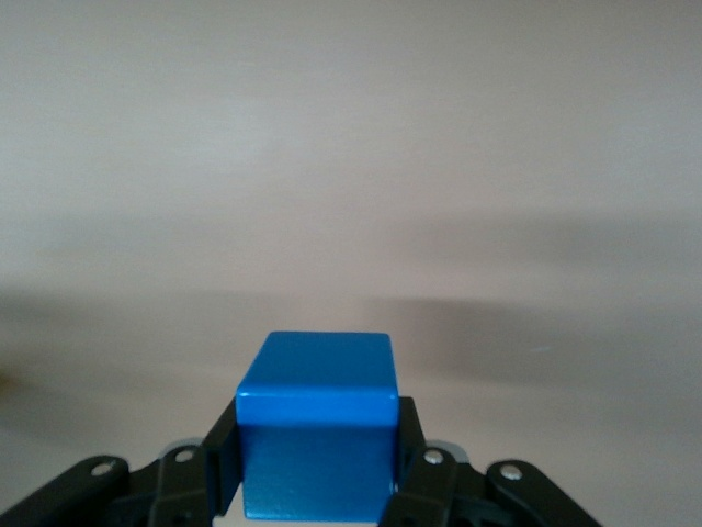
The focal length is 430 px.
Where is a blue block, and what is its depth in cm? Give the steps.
Position in the image: (318, 401)
Opposite edges: (240, 425), (397, 428)
Size in the image = sqrt((397 - 240)^2 + (428 - 425)^2) = 157 px
Physical size ≈ 5.0 cm
Distance from the camera = focal length * physical size / size in the image = 430 * 5.0 / 157 = 13.7 cm
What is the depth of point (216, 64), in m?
0.284
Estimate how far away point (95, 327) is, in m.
0.341
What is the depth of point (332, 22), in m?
0.269
